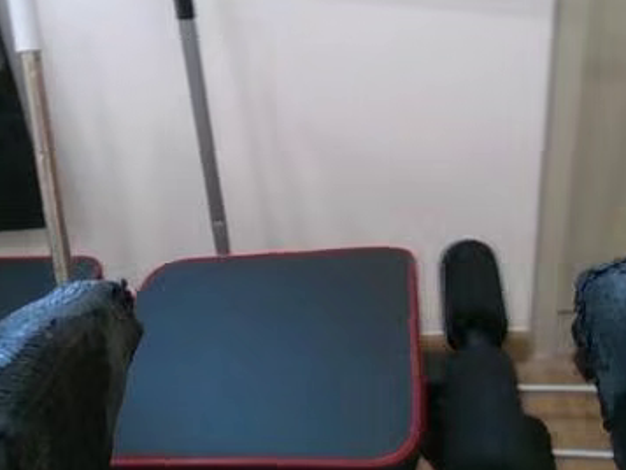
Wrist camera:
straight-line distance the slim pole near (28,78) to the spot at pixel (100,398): 546 millimetres
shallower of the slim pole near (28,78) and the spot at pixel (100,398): the spot at pixel (100,398)
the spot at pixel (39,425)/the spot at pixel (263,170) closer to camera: the spot at pixel (39,425)
